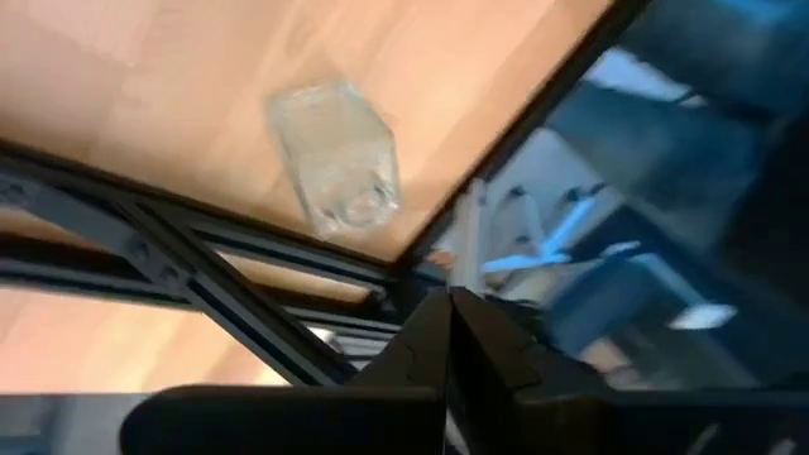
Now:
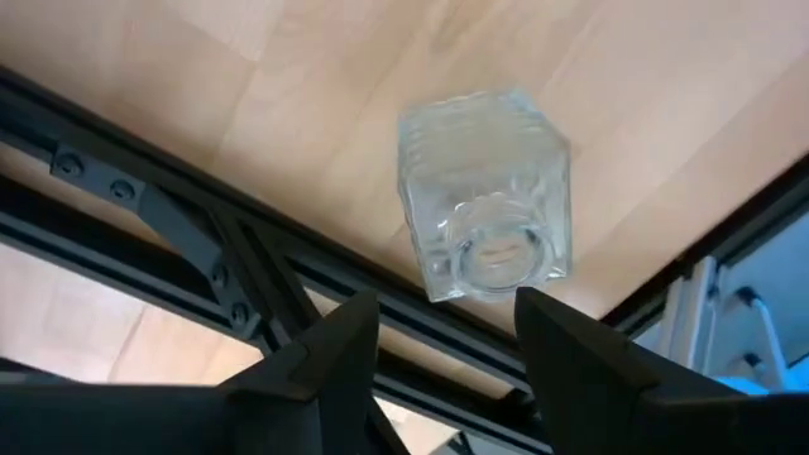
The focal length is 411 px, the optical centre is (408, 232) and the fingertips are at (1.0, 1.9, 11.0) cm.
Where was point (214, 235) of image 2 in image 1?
[122, 218]
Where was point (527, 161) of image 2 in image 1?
[368, 140]
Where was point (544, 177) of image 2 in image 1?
[379, 151]
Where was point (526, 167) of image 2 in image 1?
[368, 145]
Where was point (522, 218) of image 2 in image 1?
[373, 179]
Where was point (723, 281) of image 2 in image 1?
[489, 191]
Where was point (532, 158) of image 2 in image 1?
[371, 139]
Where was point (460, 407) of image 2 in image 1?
[335, 314]
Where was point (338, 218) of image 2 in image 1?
[217, 186]
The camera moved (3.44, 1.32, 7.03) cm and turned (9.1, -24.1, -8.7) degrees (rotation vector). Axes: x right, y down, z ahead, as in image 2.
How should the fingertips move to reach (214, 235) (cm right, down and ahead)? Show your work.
In image 1: (122, 218)
Lens distortion: small
With the camera's turn undone = (122, 218) rotated by (-9.1, 24.1, 8.7) degrees = (329, 257)
Shift in x = 329 - 214 = 115 px
Pixels from centre = 329 - 408 = -79 px
Depth = (focal length × move right - pixels from centre × move ahead) / shift = (411 × 3.44 - (-79) × 7.03) / 115 = (1413.84 - (-555.37)) / 115 = 1969.21 / 115 = 17.1 cm
Right of the camera = (x - centre x) × depth / focal length = (214 - 408) × 17.1 / 411 = -8.1 cm
Down from the camera = (y - centre y) × depth / focal length = (235 - 232) × 17.1 / 411 = 0.1 cm
Offset = (right, down, depth) - fingertips = (-8.1, 0.1, 17.1) - (1.0, 1.9, 11.0) = (-9.1, -1.8, 6.1) cm
If I closed now, would that point be between the fingertips? no
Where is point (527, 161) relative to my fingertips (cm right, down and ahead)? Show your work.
In image 1: (368, 140)
Lens distortion: small
With the camera's turn undone = (368, 140) rotated by (-9.1, 24.1, 8.7) degrees = (555, 213)
Shift in y = 213 - 161 = 52 px
Pixels from centre = 213 - 232 = -19 px
Depth = (focal length × move down - pixels from centre × move ahead) / shift = (411 × 1.32 - (-19) × 7.03) / 52 = (542.52 - (-133.57)) / 52 = 676.09 / 52 = 13.0 cm
Right of the camera = (x - centre x) × depth / focal length = (527 - 408) × 13.0 / 411 = 3.8 cm
Down from the camera = (y - centre y) × depth / focal length = (161 - 232) × 13.0 / 411 = -2.2 cm
Offset = (right, down, depth) - fingertips = (3.8, -2.2, 13.0) - (1.0, 1.9, 11.0) = (2.8, -4.1, 2.0) cm
If I closed now, would that point be between the fingertips? no
